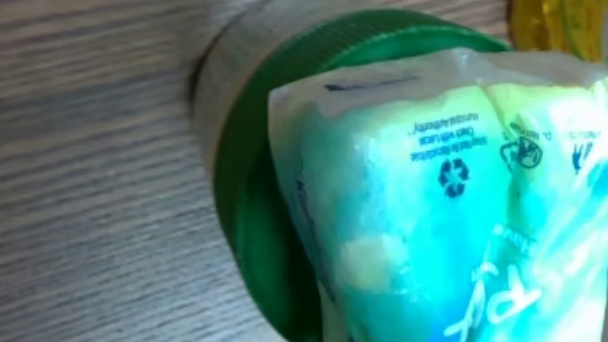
| 3D distance between the spot at pixel [91, 215] and the spot at pixel [346, 188] | 4.7 inches |
| 3D distance between the spot at pixel [594, 296] and the spot at pixel [548, 73] | 1.4 inches |
| 3D distance between the spot at pixel [70, 94] and the spot at pixel [195, 158] | 1.4 inches |
| farther of the spot at pixel [548, 73] and the spot at pixel [195, 158] | the spot at pixel [195, 158] |
| farther from lens, the spot at pixel [91, 215] or the spot at pixel [346, 188] | the spot at pixel [91, 215] |
| camera distance difference the spot at pixel [167, 270] vs the spot at pixel [594, 296] | 4.0 inches |
| the spot at pixel [70, 94] camera depth | 6.4 inches |
